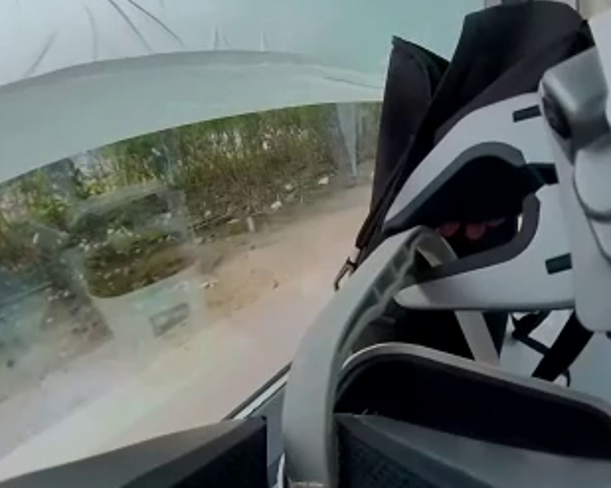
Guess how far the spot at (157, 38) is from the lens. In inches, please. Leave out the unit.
6.4
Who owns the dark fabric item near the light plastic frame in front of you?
I can't tell from the photo who owns it.
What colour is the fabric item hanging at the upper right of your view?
The fabric item is black.
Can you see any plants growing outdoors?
Yes, green plants are visible.
